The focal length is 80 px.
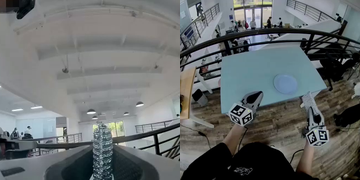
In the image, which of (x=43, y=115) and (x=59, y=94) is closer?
(x=59, y=94)

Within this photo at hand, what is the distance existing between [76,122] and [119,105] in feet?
12.708

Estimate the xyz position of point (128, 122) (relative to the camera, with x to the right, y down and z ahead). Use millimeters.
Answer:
(3382, 2842, 6398)

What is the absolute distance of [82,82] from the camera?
4.261m

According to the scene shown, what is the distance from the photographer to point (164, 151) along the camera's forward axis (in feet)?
2.510

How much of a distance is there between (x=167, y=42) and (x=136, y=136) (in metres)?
3.276

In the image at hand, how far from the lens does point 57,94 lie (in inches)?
163.52

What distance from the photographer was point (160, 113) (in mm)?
3680

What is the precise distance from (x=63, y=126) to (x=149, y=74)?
20.455ft

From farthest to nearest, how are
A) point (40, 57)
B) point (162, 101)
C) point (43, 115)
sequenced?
point (43, 115), point (162, 101), point (40, 57)

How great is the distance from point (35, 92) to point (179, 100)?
7.038 m

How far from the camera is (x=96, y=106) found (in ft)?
21.399

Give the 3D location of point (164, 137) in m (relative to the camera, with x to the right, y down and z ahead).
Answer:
(2.431, 1.514, 1.749)

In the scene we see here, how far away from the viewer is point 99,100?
5550 mm

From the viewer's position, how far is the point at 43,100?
10.383 ft

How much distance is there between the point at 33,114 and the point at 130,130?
8049mm

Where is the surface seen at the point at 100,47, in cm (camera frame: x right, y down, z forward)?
(28.8, -133.9, 255.1)

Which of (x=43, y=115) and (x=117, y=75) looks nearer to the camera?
(x=117, y=75)

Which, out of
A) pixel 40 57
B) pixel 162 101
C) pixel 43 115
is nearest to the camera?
pixel 40 57

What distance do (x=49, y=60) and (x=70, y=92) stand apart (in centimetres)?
229.1

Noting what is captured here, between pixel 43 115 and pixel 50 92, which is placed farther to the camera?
pixel 43 115

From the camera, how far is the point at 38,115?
5711mm

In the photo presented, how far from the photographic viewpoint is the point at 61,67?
132.53 inches
